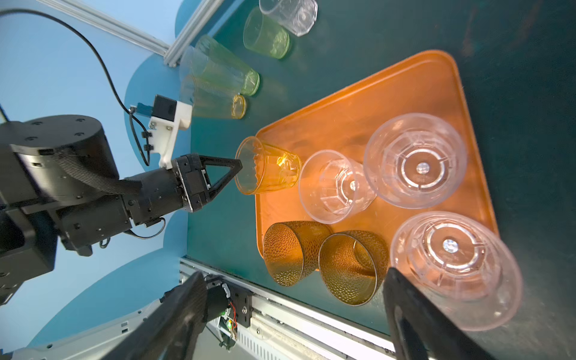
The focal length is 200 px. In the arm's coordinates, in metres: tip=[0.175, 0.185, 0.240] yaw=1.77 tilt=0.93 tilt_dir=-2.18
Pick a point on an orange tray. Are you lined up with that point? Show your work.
Orange tray: pixel (418, 85)
Where the gripper would land if lowered straight down: (408, 227)
Gap right in the image ≈ 0.027 m
Gap up in the image ≈ 0.175 m
Image right, in the arm's axes = (cos(yaw), sin(yaw)) = (cos(1.77), sin(1.77)) = (-0.198, 0.980)
Image up, in the arm's axes = (-sin(yaw), cos(yaw)) = (-0.980, -0.198)
Move = gap right × image right + gap up × image up = 0.027 × (-0.198, 0.980) + 0.175 × (-0.980, -0.198) = (-0.177, -0.008) m
Target = tip + move = (0.175, 0.185) + (-0.177, -0.008) = (-0.002, 0.177) m
Distance to move = √((-0.177)² + (-0.008)²) = 0.177 m
Lined up (within 0.02 m)? 0.177 ≥ 0.02, so no
